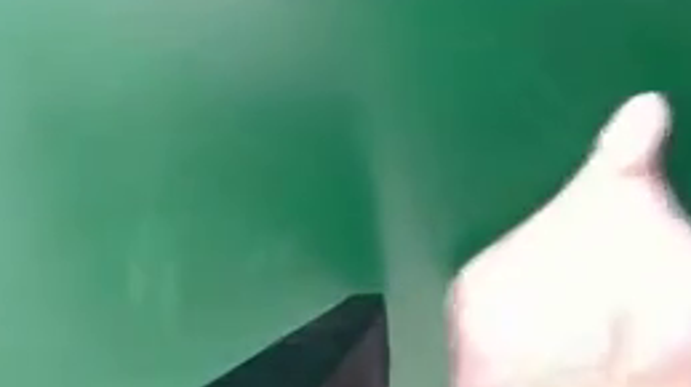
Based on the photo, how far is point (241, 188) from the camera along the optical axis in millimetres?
113

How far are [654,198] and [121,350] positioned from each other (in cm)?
7.2

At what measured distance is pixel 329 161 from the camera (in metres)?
0.11

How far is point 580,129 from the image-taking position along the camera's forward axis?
0.356ft

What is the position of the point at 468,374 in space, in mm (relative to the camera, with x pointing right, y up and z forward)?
(16, -23, 107)

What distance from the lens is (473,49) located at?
0.10 m

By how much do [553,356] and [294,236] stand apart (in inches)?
1.44

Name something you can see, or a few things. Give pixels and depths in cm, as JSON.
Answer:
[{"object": "white garlic bulb", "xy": [606, 294], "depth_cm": 10.0}]

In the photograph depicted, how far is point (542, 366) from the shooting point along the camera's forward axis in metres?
0.10

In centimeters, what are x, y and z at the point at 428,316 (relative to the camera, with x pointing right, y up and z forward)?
(1.2, -1.7, 11.9)

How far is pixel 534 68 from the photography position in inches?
4.17

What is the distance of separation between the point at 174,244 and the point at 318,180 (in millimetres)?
20

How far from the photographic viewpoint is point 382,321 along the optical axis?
0.10 m

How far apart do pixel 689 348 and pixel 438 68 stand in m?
0.05

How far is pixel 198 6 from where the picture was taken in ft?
0.34
